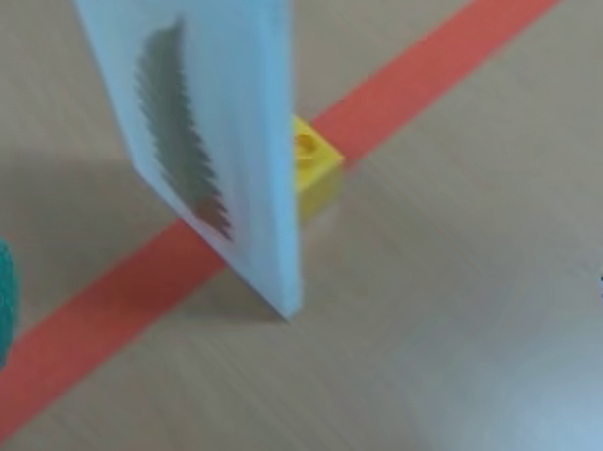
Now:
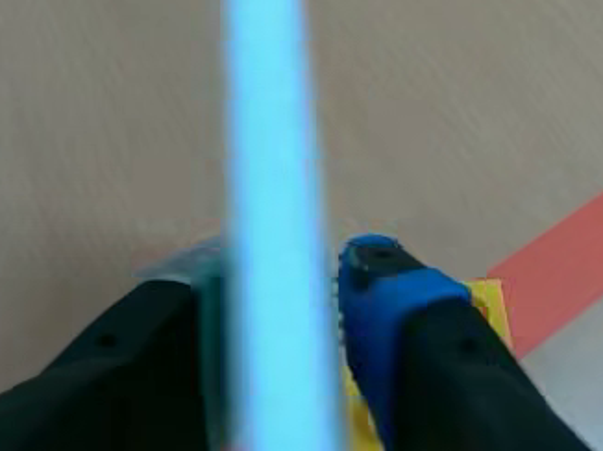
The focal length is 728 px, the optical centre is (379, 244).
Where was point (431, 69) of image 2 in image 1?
hidden
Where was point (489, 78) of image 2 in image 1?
[286, 2]
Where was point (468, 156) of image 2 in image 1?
hidden
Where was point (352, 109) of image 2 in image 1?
hidden
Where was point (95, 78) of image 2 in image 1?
out of view
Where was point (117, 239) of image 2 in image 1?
[9, 150]
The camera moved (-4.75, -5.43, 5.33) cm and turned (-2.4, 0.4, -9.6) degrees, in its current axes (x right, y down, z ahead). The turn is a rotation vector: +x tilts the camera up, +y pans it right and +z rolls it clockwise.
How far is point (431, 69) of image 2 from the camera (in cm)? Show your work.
In image 1: hidden, so can't triangulate
Depth ≈ 19.2 cm
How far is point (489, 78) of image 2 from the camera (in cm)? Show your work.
In image 1: (286, 2)
Lens distortion: small
Corrected for the turn = (286, 2) rotated by (2.4, -0.4, 9.6) degrees = (324, -45)
Parallax in x = 324 - 489 = -165 px
Pixels from centre = 324 - 379 = -55 px
Depth = (focal length × move right - pixels from centre × move ahead) / parallax = (728 × (-4.75) - (-55) × 5.33) / (-165) = (-3458 - (-293.15)) / (-165) = -3164.85 / (-165) = 19.2 cm
